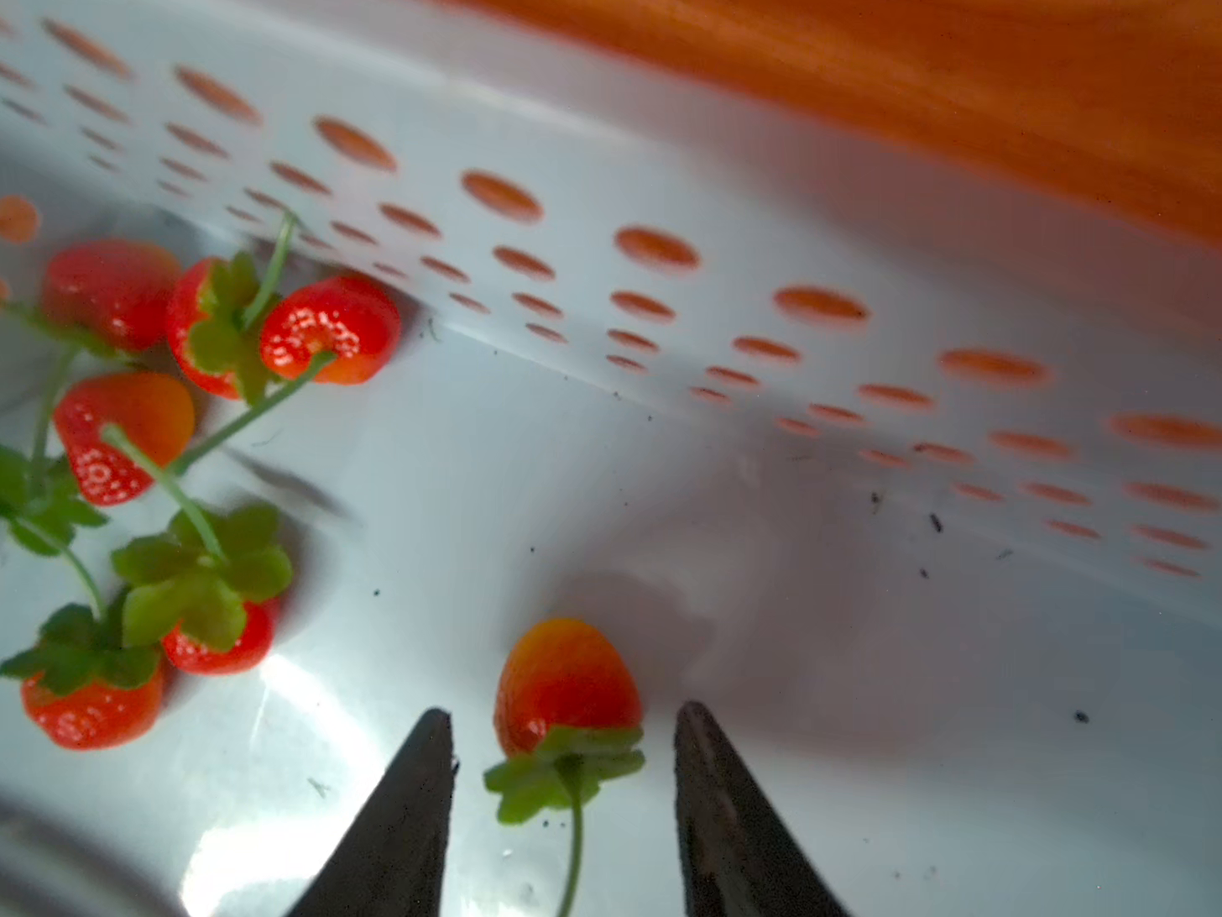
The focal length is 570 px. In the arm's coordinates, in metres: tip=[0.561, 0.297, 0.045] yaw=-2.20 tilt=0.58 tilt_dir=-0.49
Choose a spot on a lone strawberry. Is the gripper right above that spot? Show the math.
Lone strawberry: pixel (564, 674)
Going straight down, the gripper lands at: (573, 731)
Error right in the image ≈ -0.002 m
Error up in the image ≈ 0.008 m
Image right, in the arm's axes = (cos(yaw), sin(yaw)) = (cos(-2.20), sin(-2.20)) = (-0.589, -0.808)
Image up, in the arm's axes = (-sin(yaw), cos(yaw)) = (0.808, -0.589)
Move = error right × image right + error up × image up = -0.002 × (-0.589, -0.808) + 0.008 × (0.808, -0.589) = (0.008, -0.003) m
New position = tip + move = (0.561, 0.297) + (0.008, -0.003) = (0.569, 0.294) m
Distance to move = √(0.008² + (-0.003)²) = 0.009 m
Lined up (within 0.02 m)? 0.009 < 0.02, so yes
